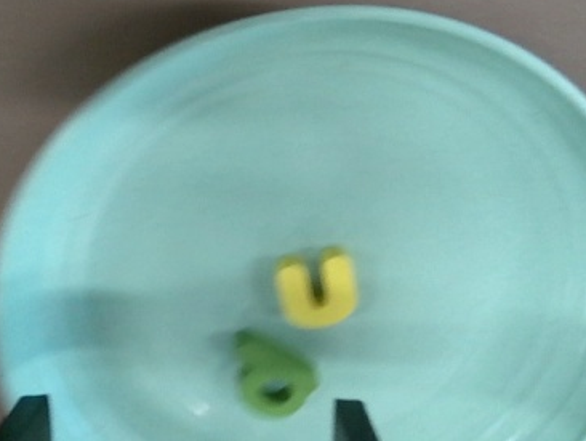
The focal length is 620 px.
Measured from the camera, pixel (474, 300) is 0.214 m away.
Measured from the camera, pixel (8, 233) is 0.166 m away.
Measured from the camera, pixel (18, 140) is 0.183 m away.
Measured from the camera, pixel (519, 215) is 0.200 m away.
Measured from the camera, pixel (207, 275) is 0.201 m away.
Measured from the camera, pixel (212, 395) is 0.221 m away.
